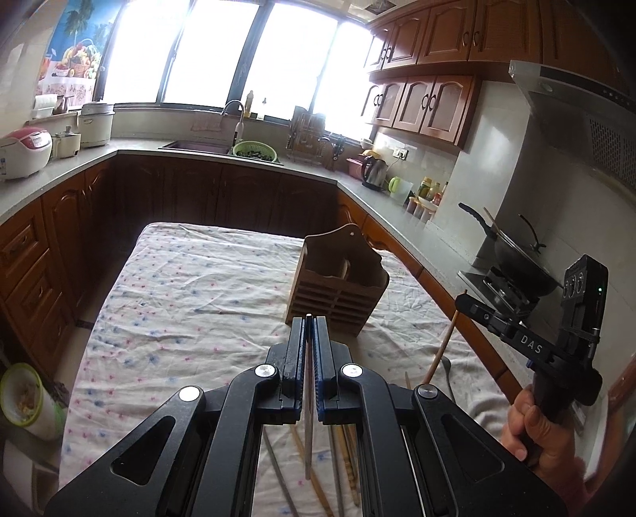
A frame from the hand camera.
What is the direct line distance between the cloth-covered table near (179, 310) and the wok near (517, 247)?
About 90.1 centimeters.
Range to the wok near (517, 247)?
About 55.4 centimeters.
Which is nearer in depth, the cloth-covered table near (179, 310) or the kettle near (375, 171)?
The cloth-covered table.
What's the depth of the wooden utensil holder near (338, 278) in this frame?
About 37.9 centimeters.
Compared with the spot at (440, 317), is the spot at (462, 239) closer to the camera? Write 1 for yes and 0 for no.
0
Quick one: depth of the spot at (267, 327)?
About 40.5 centimeters.
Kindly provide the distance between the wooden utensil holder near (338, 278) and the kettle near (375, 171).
About 143.4 centimeters.
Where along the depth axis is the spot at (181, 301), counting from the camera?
About 39.0 centimeters.
